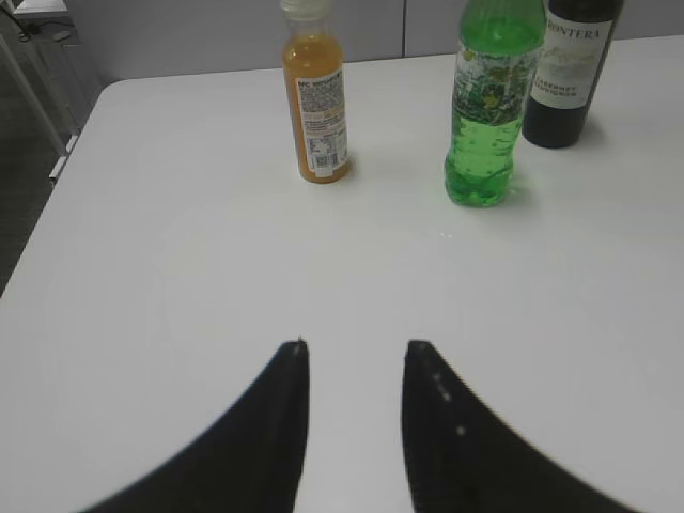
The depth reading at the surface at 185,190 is 52.4 cm.
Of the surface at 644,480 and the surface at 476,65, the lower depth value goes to the surface at 644,480.
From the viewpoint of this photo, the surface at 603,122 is 58.5 cm away.
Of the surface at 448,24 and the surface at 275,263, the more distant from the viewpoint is the surface at 448,24.
